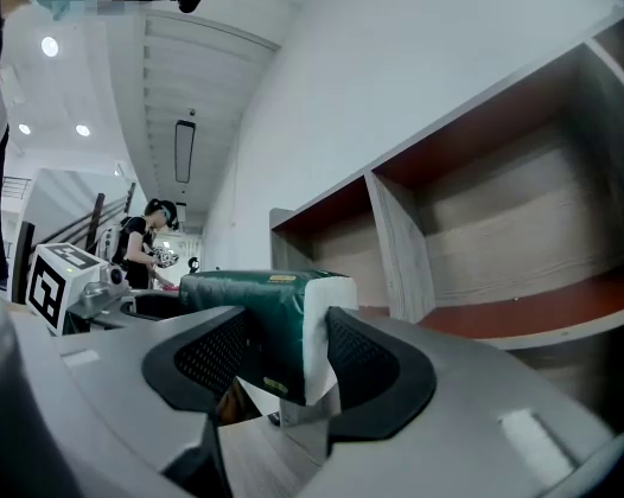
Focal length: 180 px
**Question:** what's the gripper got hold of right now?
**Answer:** It's holding a dark green pack with a white end between its two black finger pads.

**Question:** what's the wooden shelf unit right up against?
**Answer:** The shelf unit is next to a plain white wall.

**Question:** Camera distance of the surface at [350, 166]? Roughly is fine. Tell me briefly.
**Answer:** Maybe 41 cm.

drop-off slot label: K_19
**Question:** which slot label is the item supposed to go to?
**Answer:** It should go to the slot labelled K_19.

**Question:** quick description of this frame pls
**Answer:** A wrist-camera view of a gripper holding a green and white pack near an open wooden shelf unit, with a person in dark clothes standing in the background of a bright white room.

